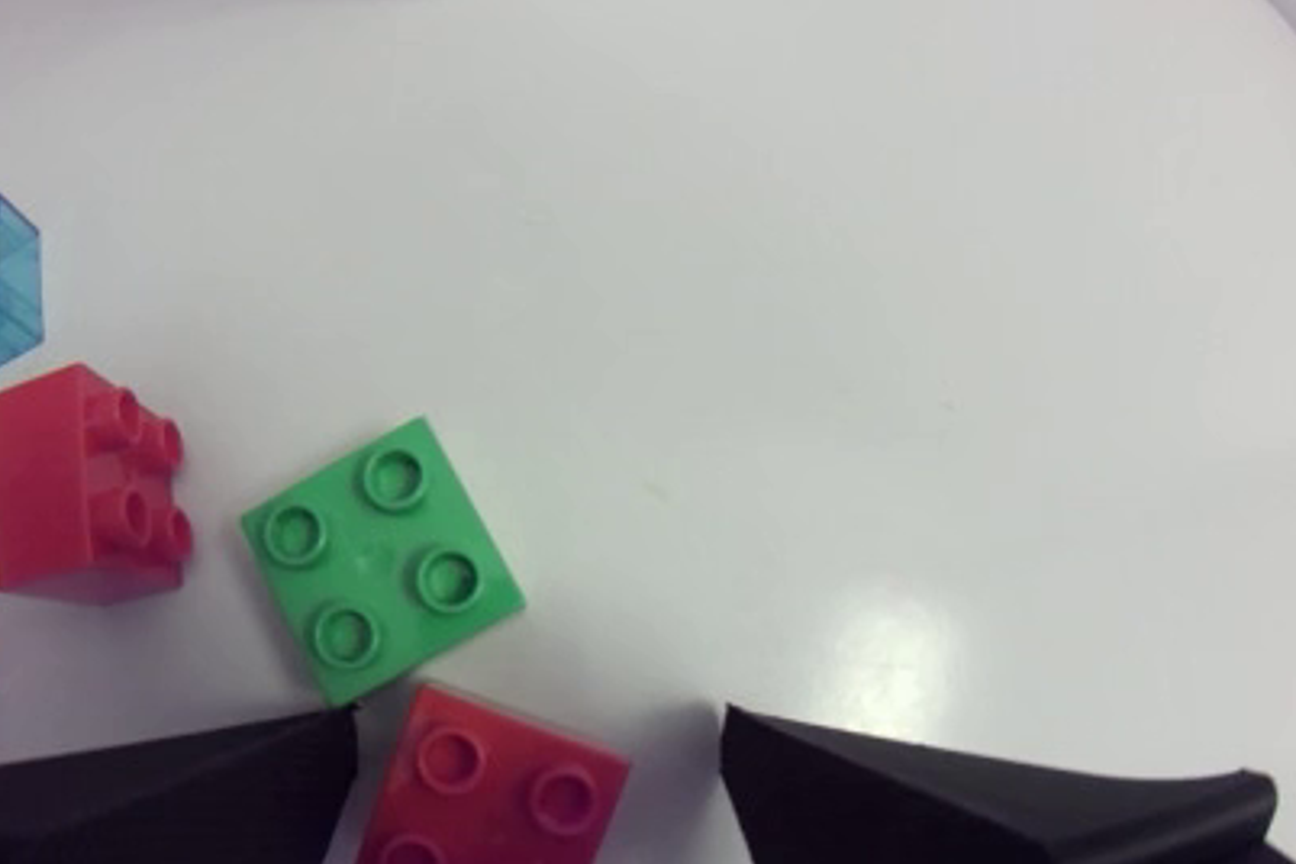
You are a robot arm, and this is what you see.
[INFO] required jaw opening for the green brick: 3 centimeters.
